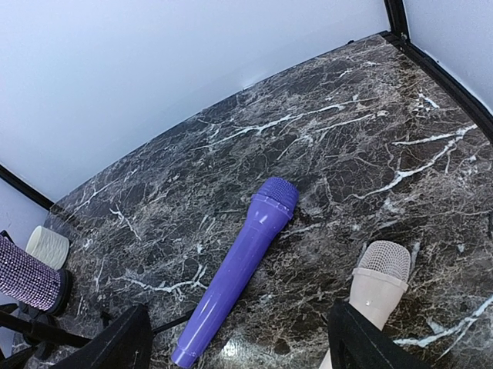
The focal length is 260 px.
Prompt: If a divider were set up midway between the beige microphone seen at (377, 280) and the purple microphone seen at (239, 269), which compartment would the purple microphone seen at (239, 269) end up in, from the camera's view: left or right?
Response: left

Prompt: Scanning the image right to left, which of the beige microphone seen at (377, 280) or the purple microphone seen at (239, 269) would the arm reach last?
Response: the purple microphone

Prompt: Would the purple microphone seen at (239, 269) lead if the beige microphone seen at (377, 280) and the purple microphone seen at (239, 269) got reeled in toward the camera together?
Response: no

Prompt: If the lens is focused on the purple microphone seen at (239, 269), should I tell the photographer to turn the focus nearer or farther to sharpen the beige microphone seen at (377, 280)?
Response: nearer

